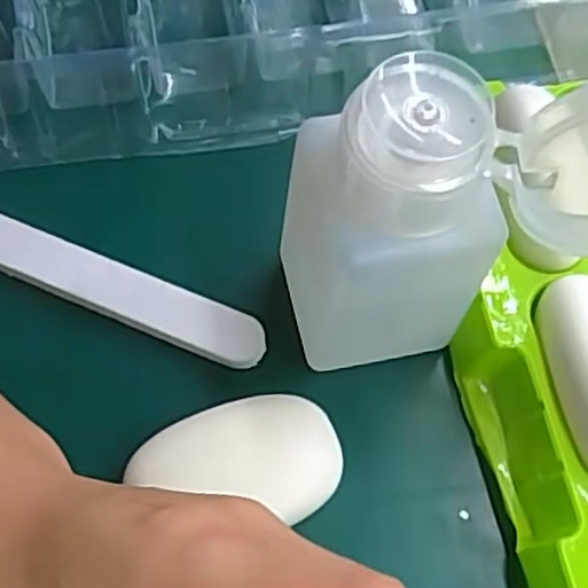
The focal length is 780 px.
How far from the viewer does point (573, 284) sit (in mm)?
261

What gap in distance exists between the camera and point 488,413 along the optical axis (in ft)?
0.878

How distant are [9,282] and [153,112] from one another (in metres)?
0.083

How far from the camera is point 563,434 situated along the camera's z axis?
0.808 ft

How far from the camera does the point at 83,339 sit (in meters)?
0.288

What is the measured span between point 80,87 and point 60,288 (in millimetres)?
86

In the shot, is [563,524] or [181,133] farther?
[181,133]

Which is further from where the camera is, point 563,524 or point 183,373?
point 183,373

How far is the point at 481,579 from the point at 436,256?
4.37 inches

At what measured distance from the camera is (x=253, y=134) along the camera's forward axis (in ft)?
1.017

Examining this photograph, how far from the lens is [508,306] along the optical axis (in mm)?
259

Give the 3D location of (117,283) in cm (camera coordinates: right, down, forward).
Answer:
(-6.4, -0.3, 28.1)

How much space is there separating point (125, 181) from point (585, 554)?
21.2 cm

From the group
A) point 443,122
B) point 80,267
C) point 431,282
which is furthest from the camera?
point 80,267

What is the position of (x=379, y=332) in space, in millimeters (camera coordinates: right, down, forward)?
(28, 13, 257)

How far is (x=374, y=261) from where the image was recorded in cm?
21.1

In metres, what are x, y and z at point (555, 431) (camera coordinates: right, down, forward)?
(0.082, 0.044, 0.246)

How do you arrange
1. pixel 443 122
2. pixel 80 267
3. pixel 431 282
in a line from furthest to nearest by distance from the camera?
pixel 80 267 → pixel 431 282 → pixel 443 122

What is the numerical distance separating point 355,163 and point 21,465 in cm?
10.9

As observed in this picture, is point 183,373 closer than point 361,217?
No

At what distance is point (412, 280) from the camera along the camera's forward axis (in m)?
0.224

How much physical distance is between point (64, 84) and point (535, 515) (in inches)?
9.31

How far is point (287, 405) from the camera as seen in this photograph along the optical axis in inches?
9.91
